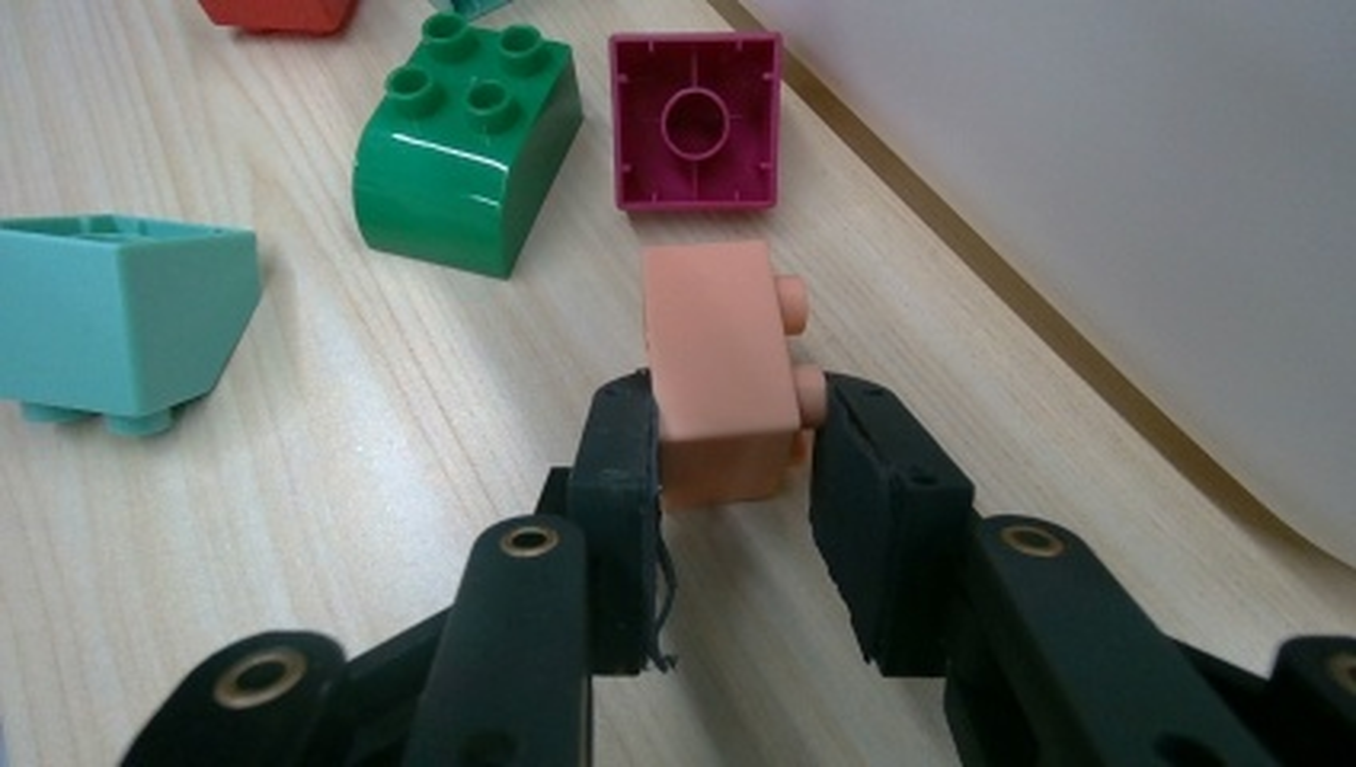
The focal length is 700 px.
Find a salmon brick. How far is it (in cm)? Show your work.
Location: (721, 359)
Endpoints: (655, 377), (795, 366)
Span in pixels = √((795 − 655)² + (377 − 366)²) = 140 px
Physical span ≈ 1.8 cm
Distance = focal length × physical span / span in pixels = 700 × 1.8 / 140 = 9.0 cm
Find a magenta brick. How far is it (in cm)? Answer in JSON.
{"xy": [695, 119], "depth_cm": 13.7}
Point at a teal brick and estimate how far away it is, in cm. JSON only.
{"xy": [116, 311], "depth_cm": 11.0}
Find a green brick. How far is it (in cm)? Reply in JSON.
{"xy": [465, 135], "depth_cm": 13.1}
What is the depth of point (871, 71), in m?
0.131
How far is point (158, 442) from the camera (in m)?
0.126
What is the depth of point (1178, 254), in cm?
9.5
